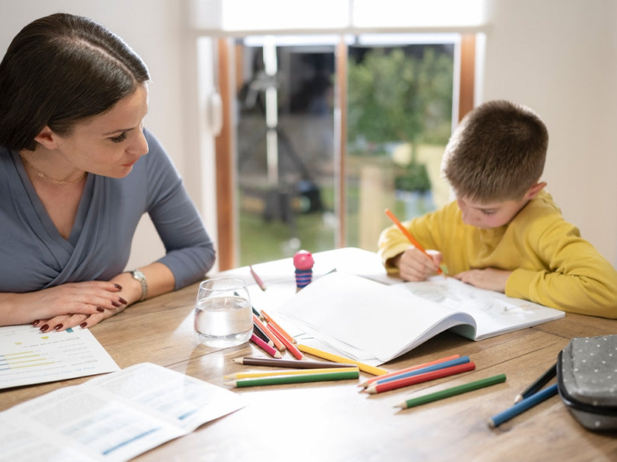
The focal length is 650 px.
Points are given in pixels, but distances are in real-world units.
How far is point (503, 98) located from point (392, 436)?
5.75 feet

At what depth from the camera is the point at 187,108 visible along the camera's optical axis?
8.35 feet

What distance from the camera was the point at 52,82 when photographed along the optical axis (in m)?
1.16

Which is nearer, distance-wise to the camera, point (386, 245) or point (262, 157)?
point (386, 245)

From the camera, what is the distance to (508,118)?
1406mm

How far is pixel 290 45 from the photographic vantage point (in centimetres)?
272

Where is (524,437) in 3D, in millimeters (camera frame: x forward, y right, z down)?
(755, 253, 242)

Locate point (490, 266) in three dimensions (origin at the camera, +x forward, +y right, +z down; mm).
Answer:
(1464, 411, 81)

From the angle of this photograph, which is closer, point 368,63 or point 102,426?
point 102,426

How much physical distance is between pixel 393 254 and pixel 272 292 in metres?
0.32

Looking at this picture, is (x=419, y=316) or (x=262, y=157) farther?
(x=262, y=157)

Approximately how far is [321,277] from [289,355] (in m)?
0.33

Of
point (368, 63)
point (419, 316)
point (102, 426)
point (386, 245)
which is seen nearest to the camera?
point (102, 426)

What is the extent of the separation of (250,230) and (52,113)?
75.7 inches

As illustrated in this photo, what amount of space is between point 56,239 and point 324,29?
142cm

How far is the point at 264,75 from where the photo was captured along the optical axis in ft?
9.27

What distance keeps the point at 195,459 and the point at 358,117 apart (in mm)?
2103

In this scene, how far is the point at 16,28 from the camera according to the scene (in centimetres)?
190

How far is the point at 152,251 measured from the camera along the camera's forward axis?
2462mm

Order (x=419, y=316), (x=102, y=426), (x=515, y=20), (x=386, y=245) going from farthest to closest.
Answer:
(x=515, y=20), (x=386, y=245), (x=419, y=316), (x=102, y=426)

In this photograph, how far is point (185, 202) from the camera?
4.92ft

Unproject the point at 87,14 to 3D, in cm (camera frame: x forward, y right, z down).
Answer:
(210, -71, -70)

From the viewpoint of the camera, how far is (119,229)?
1.38 m
